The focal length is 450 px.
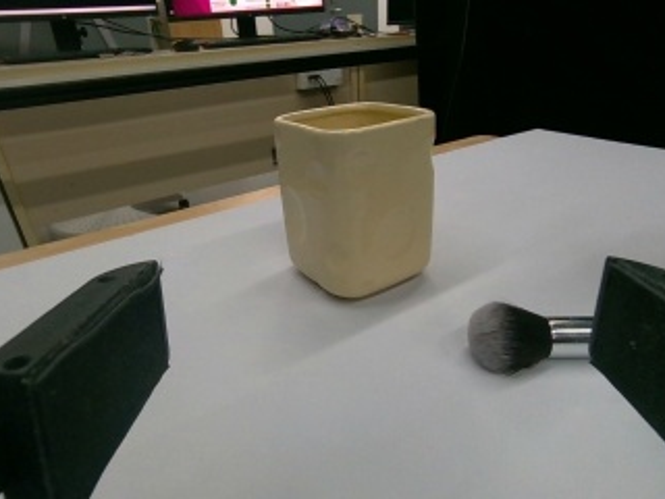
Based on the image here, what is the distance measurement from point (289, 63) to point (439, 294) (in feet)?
3.464

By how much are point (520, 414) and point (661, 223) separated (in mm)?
265

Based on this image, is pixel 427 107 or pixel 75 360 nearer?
pixel 75 360

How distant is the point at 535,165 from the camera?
0.528 metres

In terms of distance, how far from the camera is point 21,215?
4.104 feet

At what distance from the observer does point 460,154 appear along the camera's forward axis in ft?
1.944

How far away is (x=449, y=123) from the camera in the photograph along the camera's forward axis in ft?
4.965

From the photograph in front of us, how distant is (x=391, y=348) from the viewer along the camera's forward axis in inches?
9.76

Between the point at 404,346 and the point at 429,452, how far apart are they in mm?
69

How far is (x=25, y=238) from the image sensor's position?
126.6 centimetres

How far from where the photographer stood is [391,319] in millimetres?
273

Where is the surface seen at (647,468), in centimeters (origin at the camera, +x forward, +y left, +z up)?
(17.3, -12.2, -8.5)

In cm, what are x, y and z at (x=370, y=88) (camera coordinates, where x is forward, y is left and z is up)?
(170.4, -14.6, 60.9)

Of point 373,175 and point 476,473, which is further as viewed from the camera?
point 373,175

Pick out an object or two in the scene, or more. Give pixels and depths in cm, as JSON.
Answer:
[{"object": "brush", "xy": [512, 335], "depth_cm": 21.9}, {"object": "cup", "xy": [358, 196], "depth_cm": 25.6}]

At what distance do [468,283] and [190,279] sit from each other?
200mm

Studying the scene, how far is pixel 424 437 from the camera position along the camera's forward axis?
19.3 centimetres

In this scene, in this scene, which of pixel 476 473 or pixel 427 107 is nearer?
pixel 476 473
